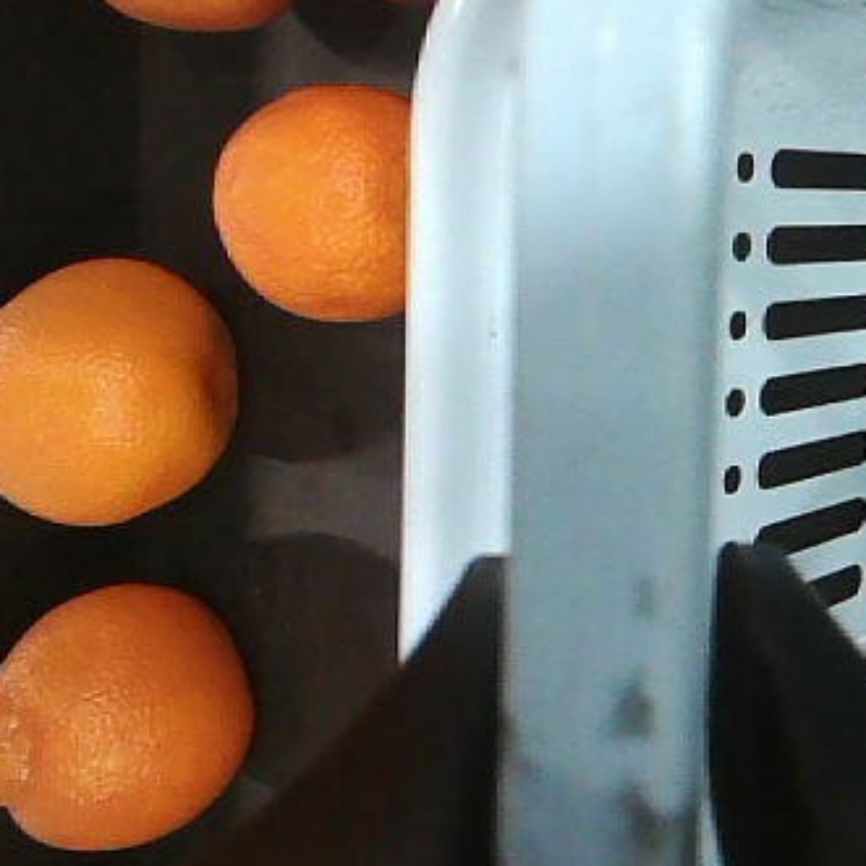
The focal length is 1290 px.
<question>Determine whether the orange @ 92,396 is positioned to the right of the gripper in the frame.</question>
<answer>no</answer>
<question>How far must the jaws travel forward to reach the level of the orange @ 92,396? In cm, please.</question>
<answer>approx. 28.9 centimeters</answer>
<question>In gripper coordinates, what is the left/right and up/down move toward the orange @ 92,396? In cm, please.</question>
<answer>17.0 centimeters to the left and 11.0 centimeters down</answer>
